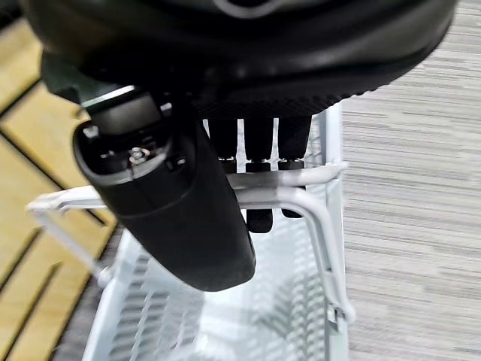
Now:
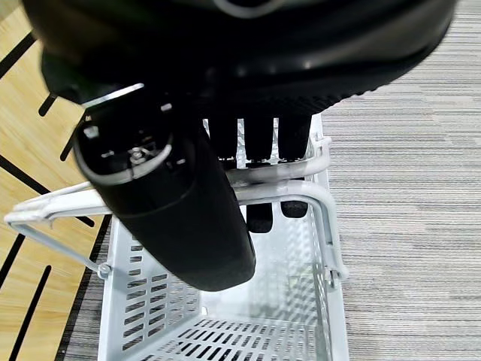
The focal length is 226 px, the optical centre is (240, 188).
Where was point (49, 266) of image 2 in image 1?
[56, 264]
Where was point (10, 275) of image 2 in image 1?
[19, 271]
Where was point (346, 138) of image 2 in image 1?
[363, 166]
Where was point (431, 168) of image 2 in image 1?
[449, 208]
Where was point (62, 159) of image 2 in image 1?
hidden
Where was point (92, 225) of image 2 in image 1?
[102, 226]
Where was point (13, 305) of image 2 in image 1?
[17, 300]
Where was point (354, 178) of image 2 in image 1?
[367, 209]
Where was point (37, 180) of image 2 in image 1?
[57, 180]
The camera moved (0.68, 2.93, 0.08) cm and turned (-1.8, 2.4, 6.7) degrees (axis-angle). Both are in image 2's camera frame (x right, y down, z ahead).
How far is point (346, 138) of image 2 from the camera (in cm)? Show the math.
In image 1: (363, 166)
Lens distortion: small
Corrected for the turn = (363, 166) rotated by (1.8, -2.4, -6.7) degrees = (348, 146)
Disparity in y = 146 - 138 = 8 px, too small to triangulate
Depth ≈ 83.1 cm
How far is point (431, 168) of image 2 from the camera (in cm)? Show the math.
In image 1: (449, 208)
Lens distortion: small
Corrected for the turn = (449, 208) rotated by (1.8, -2.4, -6.7) degrees = (432, 177)
Disparity in y = 177 - 168 = 9 px, too small to triangulate
Depth ≈ 72.4 cm
